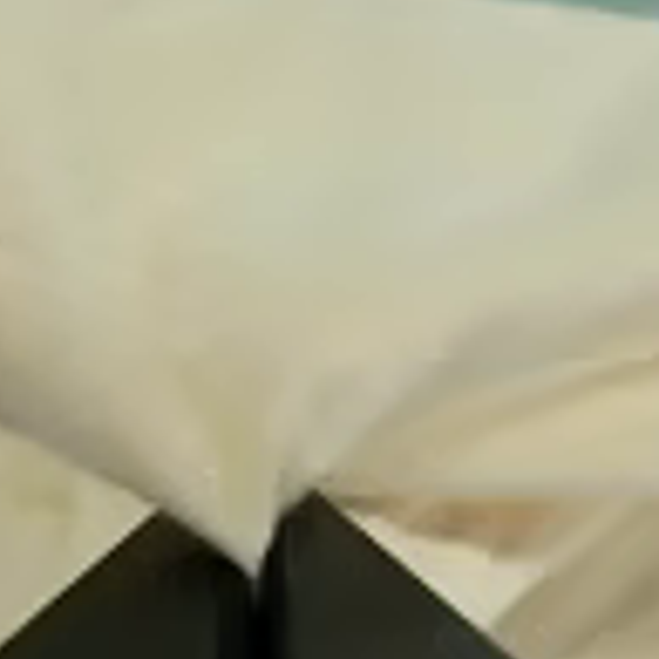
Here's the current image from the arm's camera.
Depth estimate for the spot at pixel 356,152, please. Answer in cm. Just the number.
25.8

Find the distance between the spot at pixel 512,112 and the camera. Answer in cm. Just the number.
27.1

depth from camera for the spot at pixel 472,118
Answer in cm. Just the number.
26.8

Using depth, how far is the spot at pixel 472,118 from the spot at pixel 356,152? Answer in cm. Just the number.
2.2

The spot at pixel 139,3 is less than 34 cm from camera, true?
Yes.

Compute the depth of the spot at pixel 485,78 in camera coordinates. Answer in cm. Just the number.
26.9

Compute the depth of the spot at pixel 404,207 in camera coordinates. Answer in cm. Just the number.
26.0

